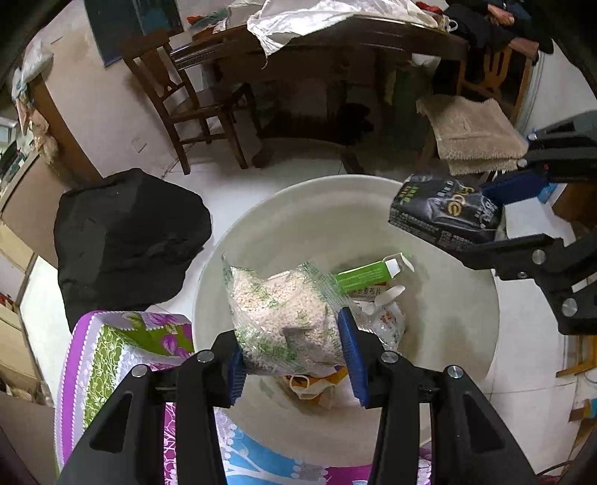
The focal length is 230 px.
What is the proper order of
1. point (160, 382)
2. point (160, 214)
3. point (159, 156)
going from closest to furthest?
1. point (160, 382)
2. point (160, 214)
3. point (159, 156)

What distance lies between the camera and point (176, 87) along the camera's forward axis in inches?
35.65

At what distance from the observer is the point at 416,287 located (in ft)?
0.860

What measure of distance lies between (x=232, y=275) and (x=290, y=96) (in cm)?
110.9

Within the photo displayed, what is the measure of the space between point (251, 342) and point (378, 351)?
5.0 centimetres

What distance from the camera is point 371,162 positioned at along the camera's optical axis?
1.055 m

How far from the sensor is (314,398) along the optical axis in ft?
0.896

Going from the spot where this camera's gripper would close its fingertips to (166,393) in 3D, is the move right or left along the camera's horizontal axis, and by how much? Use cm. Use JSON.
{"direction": "left", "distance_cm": 4.6}

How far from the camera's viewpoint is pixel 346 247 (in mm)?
290

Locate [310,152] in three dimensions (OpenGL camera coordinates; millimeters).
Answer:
(72, 549, -1150)

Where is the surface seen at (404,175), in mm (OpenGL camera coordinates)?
(522, 381, -984)

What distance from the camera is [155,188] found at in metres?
0.869

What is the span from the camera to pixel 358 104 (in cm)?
110.2

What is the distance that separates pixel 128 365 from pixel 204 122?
59.83 inches

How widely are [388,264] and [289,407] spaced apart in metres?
0.192

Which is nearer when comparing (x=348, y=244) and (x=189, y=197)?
(x=348, y=244)

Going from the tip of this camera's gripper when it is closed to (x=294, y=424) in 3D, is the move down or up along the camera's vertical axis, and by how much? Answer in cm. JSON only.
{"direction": "down", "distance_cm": 12.0}

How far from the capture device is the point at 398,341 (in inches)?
10.72

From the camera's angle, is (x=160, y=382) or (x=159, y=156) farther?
(x=159, y=156)

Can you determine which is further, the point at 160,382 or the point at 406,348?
the point at 406,348

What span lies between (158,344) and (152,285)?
56.0 centimetres

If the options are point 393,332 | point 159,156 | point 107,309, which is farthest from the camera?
point 159,156

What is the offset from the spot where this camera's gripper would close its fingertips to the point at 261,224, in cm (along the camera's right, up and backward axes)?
(-3.3, 6.2, -8.1)

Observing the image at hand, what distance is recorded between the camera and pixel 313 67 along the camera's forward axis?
47.1 cm

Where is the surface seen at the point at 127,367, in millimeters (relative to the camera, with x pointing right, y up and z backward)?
(-201, -135, -190)

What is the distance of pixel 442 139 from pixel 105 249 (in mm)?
1250

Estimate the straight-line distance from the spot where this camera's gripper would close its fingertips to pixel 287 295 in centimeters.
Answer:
3.5
